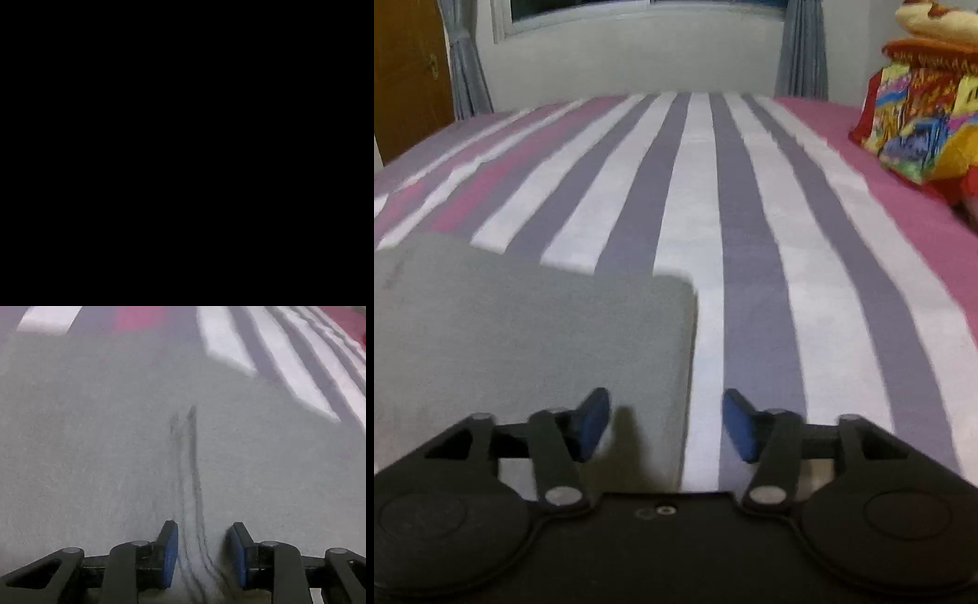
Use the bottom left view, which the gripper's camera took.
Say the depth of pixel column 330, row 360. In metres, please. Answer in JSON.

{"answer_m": 0.459}

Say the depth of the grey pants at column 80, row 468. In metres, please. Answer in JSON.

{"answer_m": 0.162}

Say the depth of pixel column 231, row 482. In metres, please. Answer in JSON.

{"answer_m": 0.188}

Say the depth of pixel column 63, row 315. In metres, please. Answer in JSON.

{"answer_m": 0.251}

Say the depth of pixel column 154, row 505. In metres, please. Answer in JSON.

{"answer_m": 0.161}

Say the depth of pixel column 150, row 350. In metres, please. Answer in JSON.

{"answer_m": 0.259}

